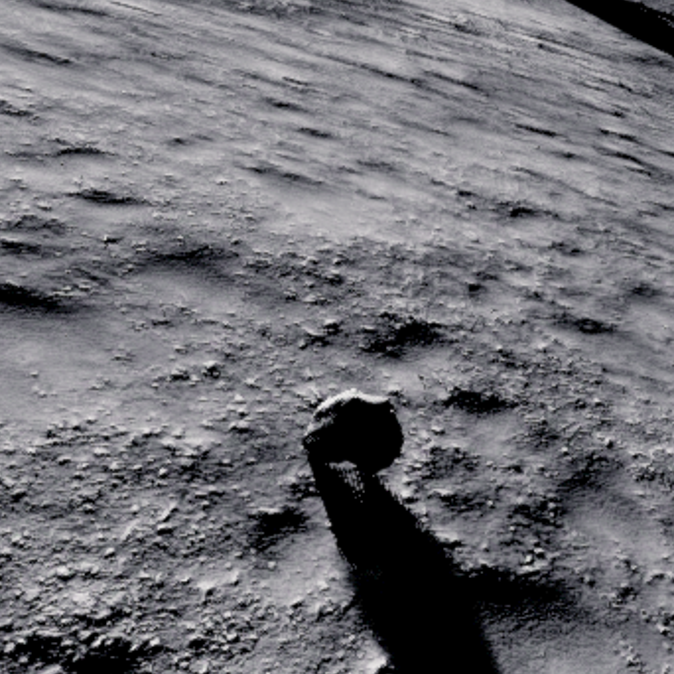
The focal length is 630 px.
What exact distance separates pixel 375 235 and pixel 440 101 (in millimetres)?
6838

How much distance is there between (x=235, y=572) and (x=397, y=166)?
7283mm

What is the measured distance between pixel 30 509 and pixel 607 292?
7.00 metres

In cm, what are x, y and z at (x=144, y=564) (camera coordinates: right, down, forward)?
(-107, 129, 359)

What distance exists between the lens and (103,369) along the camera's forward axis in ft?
15.5

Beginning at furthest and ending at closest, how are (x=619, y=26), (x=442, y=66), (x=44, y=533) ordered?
(x=619, y=26) > (x=442, y=66) > (x=44, y=533)

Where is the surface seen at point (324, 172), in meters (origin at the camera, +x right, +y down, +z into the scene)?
(-0.13, -2.20, 8.77)

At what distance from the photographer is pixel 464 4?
1040 inches

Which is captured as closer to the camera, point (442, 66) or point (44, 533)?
point (44, 533)

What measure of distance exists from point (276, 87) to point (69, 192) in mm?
5566

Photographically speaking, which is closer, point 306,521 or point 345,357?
point 306,521

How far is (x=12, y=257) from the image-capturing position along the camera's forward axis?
5.48 m

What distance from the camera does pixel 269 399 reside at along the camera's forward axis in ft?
16.3

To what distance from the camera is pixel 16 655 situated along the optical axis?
3.05 meters

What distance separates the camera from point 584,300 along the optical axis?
7.68 m

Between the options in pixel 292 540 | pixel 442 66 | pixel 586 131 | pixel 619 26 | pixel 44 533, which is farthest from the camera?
pixel 619 26

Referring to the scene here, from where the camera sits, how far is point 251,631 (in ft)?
11.2

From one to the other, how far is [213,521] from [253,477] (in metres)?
0.45

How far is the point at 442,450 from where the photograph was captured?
5.04m

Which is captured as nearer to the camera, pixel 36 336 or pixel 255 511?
pixel 255 511

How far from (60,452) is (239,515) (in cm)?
116

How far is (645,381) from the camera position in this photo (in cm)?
658

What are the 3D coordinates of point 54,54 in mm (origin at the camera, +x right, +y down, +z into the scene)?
(-3932, -3948, 9631)
